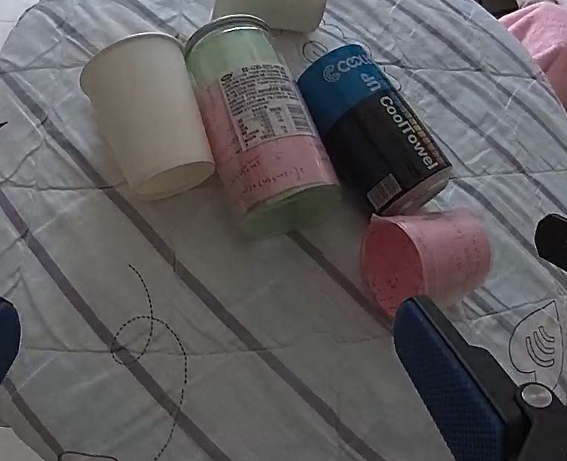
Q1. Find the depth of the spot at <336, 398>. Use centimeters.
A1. 26.3cm.

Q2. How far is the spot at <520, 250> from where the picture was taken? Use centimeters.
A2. 32.7cm.

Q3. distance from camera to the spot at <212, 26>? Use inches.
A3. 10.8in.

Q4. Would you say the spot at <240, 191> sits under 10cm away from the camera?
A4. No.

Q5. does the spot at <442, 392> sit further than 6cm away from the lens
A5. Yes.

